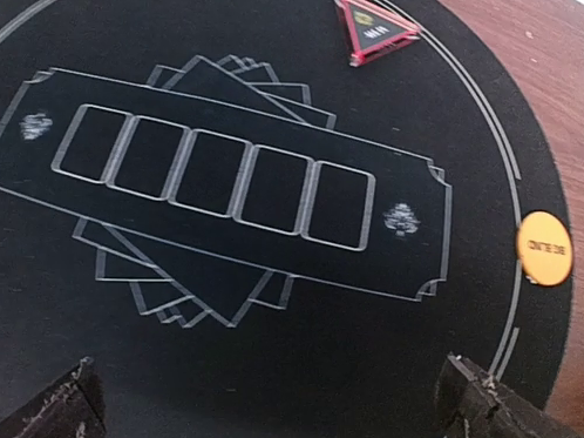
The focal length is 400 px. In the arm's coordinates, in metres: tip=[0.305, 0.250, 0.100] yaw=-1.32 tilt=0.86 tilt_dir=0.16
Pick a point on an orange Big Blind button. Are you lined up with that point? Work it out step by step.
Orange Big Blind button: pixel (544, 242)
Where the gripper would land, going straight down: (256, 374)
Gap right in the image ≈ 0.183 m
Gap up in the image ≈ 0.059 m
Image right, in the arm's axes = (cos(yaw), sin(yaw)) = (cos(-1.32), sin(-1.32)) = (0.248, -0.969)
Image up, in the arm's axes = (-sin(yaw), cos(yaw)) = (0.969, 0.248)
Move = gap right × image right + gap up × image up = 0.183 × (0.248, -0.969) + 0.059 × (0.969, 0.248) = (0.103, -0.163) m
New position = tip + move = (0.305, 0.250) + (0.103, -0.163) = (0.408, 0.087) m
Distance to move = √(0.103² + (-0.163)²) = 0.193 m
Lined up (within 0.02 m)? 0.193 ≥ 0.02, so no
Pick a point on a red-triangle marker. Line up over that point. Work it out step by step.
Red-triangle marker: pixel (377, 31)
Where the gripper would land, going straight down: (256, 374)
Gap right in the image ≈ 0.085 m
Gap up in the image ≈ 0.211 m
Image right, in the arm's axes = (cos(yaw), sin(yaw)) = (cos(-1.32), sin(-1.32)) = (0.248, -0.969)
Image up, in the arm's axes = (-sin(yaw), cos(yaw)) = (0.969, 0.248)
Move = gap right × image right + gap up × image up = 0.085 × (0.248, -0.969) + 0.211 × (0.969, 0.248) = (0.226, -0.030) m
New position = tip + move = (0.305, 0.250) + (0.226, -0.030) = (0.531, 0.220) m
Distance to move = √(0.226² + (-0.030)²) = 0.228 m
Lined up before moving (within 0.02 m)? 0.228 ≥ 0.02, so no
